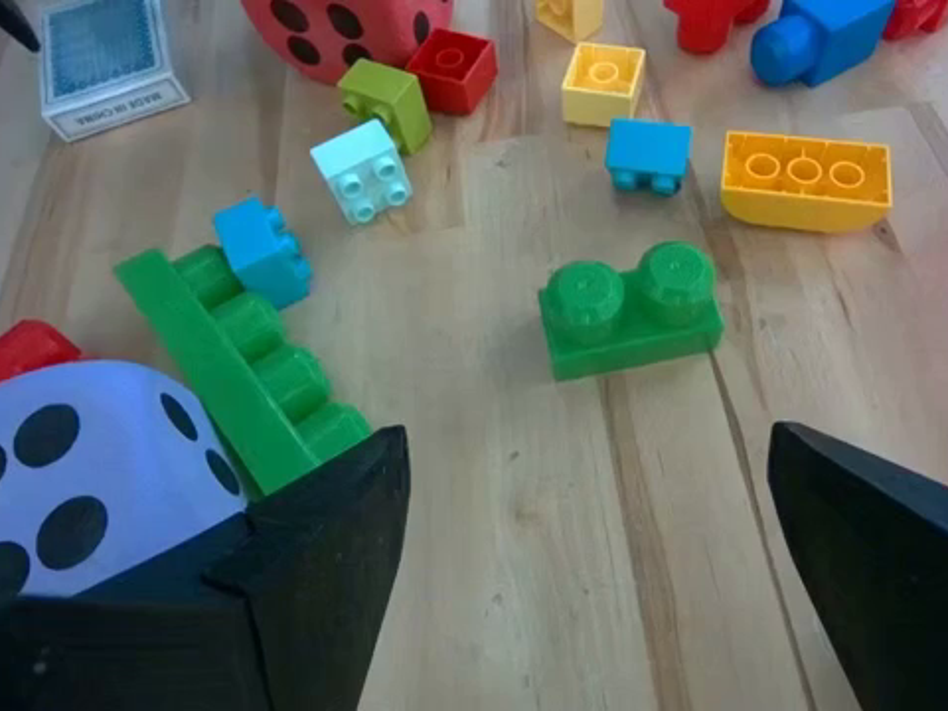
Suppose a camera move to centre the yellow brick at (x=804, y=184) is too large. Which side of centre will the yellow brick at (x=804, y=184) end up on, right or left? left
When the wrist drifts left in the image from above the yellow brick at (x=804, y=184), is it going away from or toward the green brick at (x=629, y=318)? toward
